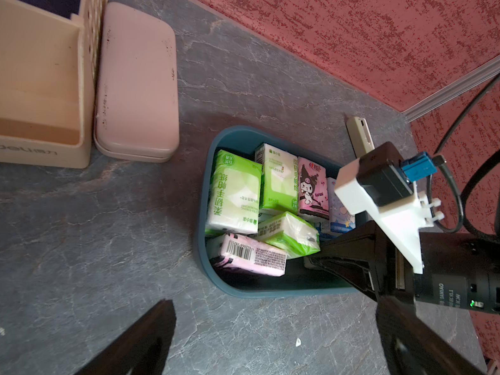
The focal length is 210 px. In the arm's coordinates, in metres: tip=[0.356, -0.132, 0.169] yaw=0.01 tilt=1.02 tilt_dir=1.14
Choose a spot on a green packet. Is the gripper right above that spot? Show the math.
Green packet: pixel (286, 232)
Where the gripper would land: (187, 296)
Gap right in the picture ~ 0.067 m
Gap up in the picture ~ 0.054 m
Picture right, in the arm's axes = (cos(yaw), sin(yaw)) = (cos(0.01), sin(0.01)) = (1.000, 0.010)
Picture up, in the arm's axes = (-sin(yaw), cos(yaw)) = (-0.010, 1.000)
Move = gap right * picture right + gap up * picture up = 0.067 * (1.000, 0.010) + 0.054 * (-0.010, 1.000) = (0.066, 0.055) m
Target = tip + move = (0.356, -0.132) + (0.066, 0.055) = (0.422, -0.077) m
Length of the move = sqrt(0.066**2 + 0.055**2) = 0.086 m
Lined up (within 0.02 m)? 0.086 >= 0.02, so no
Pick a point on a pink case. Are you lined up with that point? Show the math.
Pink case: pixel (136, 133)
Where the gripper would land: (187, 296)
Gap right in the picture ~ -0.076 m
Gap up in the picture ~ 0.135 m
Picture right, in the arm's axes = (cos(yaw), sin(yaw)) = (cos(0.01), sin(0.01)) = (1.000, 0.010)
Picture up, in the arm's axes = (-sin(yaw), cos(yaw)) = (-0.010, 1.000)
Move = gap right * picture right + gap up * picture up = -0.076 * (1.000, 0.010) + 0.135 * (-0.010, 1.000) = (-0.077, 0.134) m
Target = tip + move = (0.356, -0.132) + (-0.077, 0.134) = (0.279, 0.002) m
Length of the move = sqrt((-0.077)**2 + 0.134**2) = 0.155 m
Lined up (within 0.02 m)? 0.155 >= 0.02, so no
